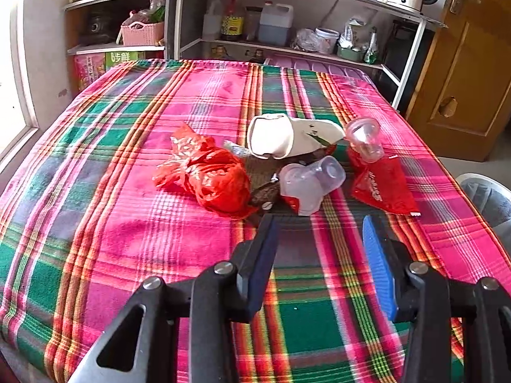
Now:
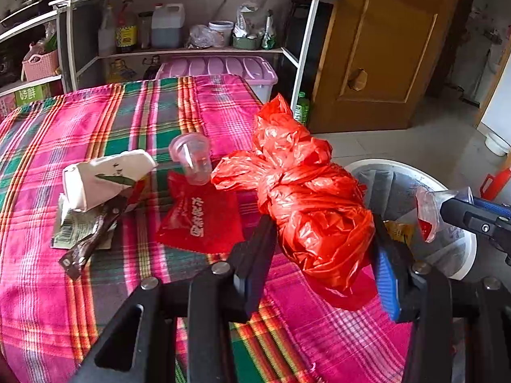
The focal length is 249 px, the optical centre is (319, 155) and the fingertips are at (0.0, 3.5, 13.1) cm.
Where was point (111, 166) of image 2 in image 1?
[308, 126]
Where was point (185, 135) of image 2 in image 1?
[358, 120]
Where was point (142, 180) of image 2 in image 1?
[334, 145]
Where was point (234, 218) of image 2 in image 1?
[406, 191]
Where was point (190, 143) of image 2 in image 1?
[367, 126]
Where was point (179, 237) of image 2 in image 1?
[369, 197]
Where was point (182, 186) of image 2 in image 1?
[360, 159]
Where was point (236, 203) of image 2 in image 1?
[403, 181]
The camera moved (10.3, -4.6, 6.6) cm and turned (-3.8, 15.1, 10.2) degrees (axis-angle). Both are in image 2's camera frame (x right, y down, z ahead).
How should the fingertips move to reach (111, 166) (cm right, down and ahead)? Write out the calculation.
Match in image 1: (308, 126)
Lens distortion: too large to triangulate
Depth: about 16.0 cm
Right of the camera: about -18.1 cm
Down from the camera: about 0.9 cm
Offset = (right, down, depth) - fingertips = (-18.1, 0.9, 16.0) - (0.0, 3.5, 13.1) = (-18.1, -2.6, 2.9) cm
Would the fingertips close on that exact spot? no
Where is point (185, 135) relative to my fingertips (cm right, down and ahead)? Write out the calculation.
Match in image 1: (358, 120)
Lens distortion: too large to triangulate
Depth: about 22.6 cm
Right of the camera: about -13.6 cm
Down from the camera: about -2.1 cm
Offset = (right, down, depth) - fingertips = (-13.6, -2.1, 22.6) - (0.0, 3.5, 13.1) = (-13.6, -5.6, 9.5) cm
Would the fingertips close on that exact spot? no
